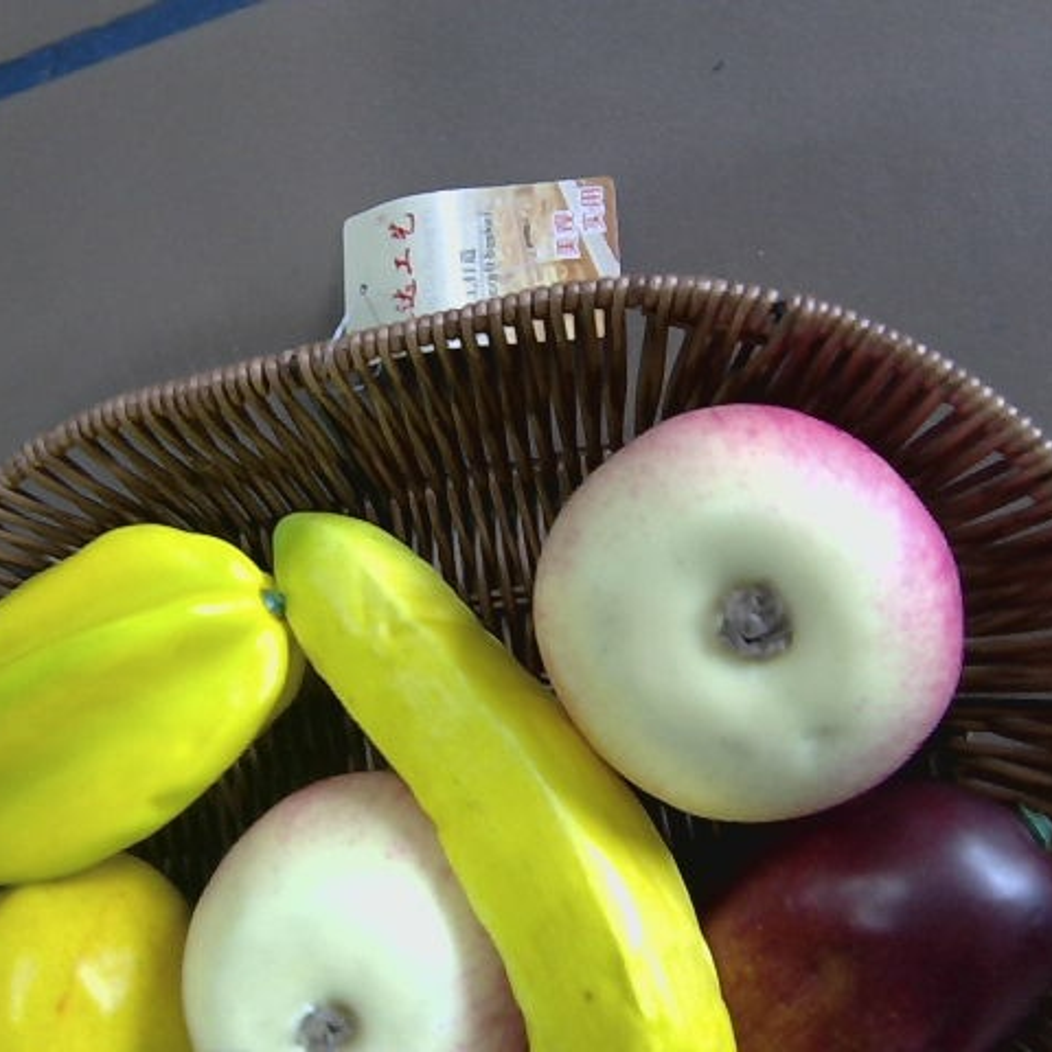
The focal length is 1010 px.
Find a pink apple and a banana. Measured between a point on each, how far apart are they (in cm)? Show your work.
Pink apple: pixel (752, 603), depth ≈ 17.6 cm
Banana: pixel (562, 864), depth ≈ 18.6 cm
Difference across the image ≈ 5.8 cm
Depth difference = 18.6 − 17.6 = 1.0 cm
Total distance = √(difference across the image² + depth difference²) = √(5.8² + 1.0²) = 5.9 cm
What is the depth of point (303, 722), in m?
0.268
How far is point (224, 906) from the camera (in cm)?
21.0
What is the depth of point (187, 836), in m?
0.279
